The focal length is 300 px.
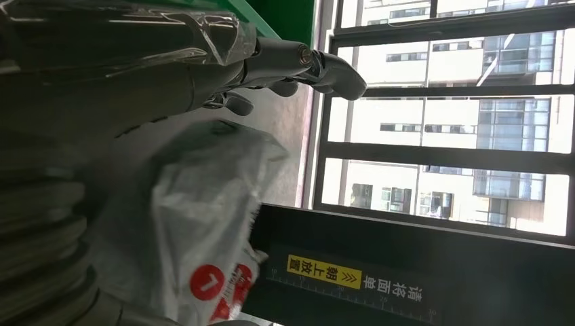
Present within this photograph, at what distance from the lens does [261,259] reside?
369mm

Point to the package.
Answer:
(197, 225)
